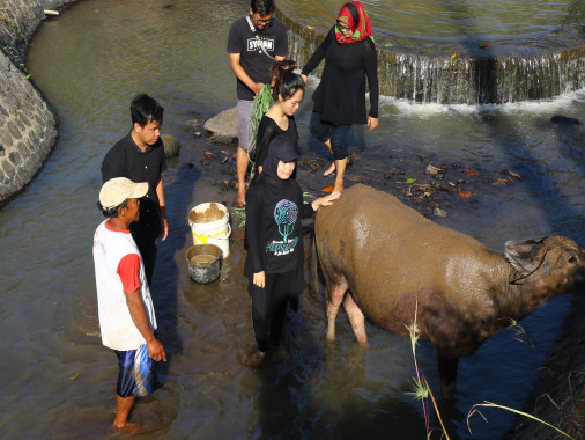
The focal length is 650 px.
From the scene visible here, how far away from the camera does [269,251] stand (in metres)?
6.05

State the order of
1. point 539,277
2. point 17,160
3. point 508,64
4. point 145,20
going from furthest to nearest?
point 145,20 → point 508,64 → point 17,160 → point 539,277

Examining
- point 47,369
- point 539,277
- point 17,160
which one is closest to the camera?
point 539,277

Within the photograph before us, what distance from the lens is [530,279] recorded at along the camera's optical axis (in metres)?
5.62

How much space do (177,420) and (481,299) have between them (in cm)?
299

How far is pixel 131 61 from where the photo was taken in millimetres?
14082

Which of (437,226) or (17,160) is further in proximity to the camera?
(17,160)

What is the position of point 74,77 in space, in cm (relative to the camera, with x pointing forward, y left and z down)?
(1344, 444, -291)

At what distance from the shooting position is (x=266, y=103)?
25.9 ft

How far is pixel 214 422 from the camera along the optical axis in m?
6.06

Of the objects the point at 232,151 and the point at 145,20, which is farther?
the point at 145,20

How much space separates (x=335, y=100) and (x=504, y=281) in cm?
373

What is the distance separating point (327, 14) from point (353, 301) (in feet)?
29.6

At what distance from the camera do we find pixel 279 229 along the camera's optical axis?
5963 mm

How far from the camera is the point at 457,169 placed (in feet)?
34.1

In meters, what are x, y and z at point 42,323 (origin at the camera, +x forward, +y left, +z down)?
(7.32, 2.76, 1.14)

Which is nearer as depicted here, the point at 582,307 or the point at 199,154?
the point at 582,307

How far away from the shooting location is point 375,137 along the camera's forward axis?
11.5 m

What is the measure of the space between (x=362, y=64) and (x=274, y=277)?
348 centimetres

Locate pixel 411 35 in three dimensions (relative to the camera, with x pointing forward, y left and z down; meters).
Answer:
(13.65, -2.52, -3.92)

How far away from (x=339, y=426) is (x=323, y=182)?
4.68m

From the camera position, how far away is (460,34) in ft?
45.0

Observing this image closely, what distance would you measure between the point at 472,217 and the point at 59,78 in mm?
8859
